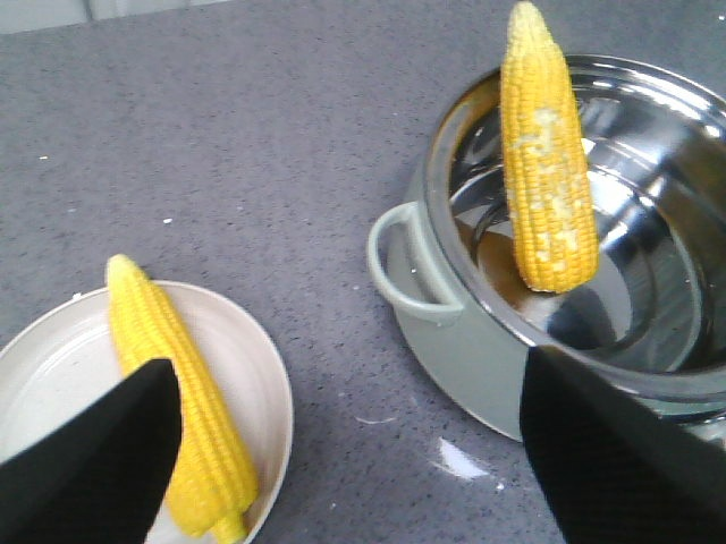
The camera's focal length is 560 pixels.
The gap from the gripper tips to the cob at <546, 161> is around 25.7 cm.
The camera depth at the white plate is 37.2 cm.
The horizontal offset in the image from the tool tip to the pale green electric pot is 20.2 cm right.
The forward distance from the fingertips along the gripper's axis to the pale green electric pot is 23.4 cm.
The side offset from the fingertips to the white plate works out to 18.6 cm left.
